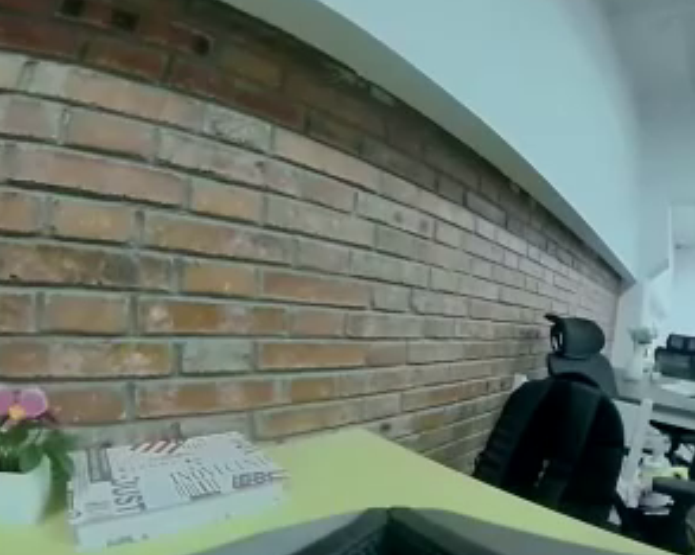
- ok so the spot at pixel column 494, row 207 and the spot at pixel column 518, row 84, which one is further away from the camera in this shot
= spot at pixel column 494, row 207
- If you stretched a string from the spot at pixel column 518, row 84 straight to the spot at pixel column 494, row 207, how long would it be (millimetres)? Roughly is fine. Leave out the unit.
= 351
- For the spot at pixel column 131, row 183 and the spot at pixel column 579, row 150, which is farther from the camera?
= spot at pixel column 579, row 150
- Let me know the depth of the spot at pixel column 501, row 456. [millimetres] Roughly is fine. Leave out the unit.
= 673
- farther from camera: the spot at pixel column 264, row 271 than the spot at pixel column 402, row 152?
= Nope
